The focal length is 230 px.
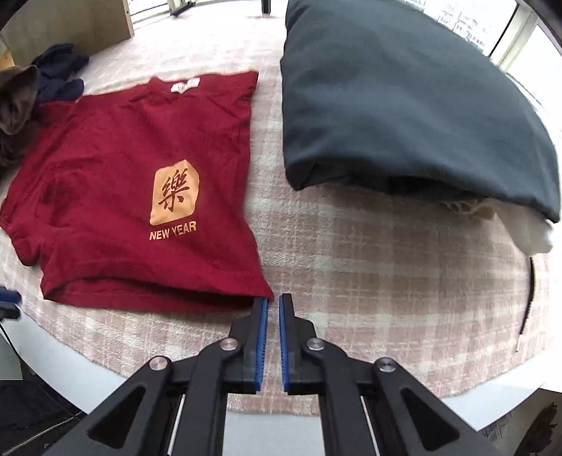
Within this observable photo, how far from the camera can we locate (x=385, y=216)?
15.6cm

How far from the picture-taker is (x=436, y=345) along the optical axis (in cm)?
12.6

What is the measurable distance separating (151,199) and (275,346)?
137mm

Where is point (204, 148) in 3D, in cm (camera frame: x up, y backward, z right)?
(6.3, -16.5, -6.0)

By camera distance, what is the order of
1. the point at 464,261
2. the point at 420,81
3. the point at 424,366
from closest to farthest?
the point at 420,81, the point at 424,366, the point at 464,261

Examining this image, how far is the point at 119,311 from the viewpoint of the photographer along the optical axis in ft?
0.428

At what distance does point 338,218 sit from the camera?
155 mm

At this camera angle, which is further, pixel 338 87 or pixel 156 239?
pixel 156 239

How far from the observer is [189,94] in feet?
0.623

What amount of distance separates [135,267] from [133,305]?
2.8 centimetres

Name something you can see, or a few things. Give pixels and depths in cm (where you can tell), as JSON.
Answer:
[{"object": "red T-shirt", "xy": [135, 184], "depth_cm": 15.8}, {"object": "dark grey garment", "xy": [405, 94]}]

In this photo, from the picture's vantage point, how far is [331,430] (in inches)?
1.55

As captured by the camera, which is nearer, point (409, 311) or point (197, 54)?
point (409, 311)

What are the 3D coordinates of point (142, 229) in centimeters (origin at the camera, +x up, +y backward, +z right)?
(0.0, -14.6, -10.2)

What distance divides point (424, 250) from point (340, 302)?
7.8 cm

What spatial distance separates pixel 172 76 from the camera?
0.209 metres

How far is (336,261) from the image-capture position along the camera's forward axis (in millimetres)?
146

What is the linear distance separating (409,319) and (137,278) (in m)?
0.192
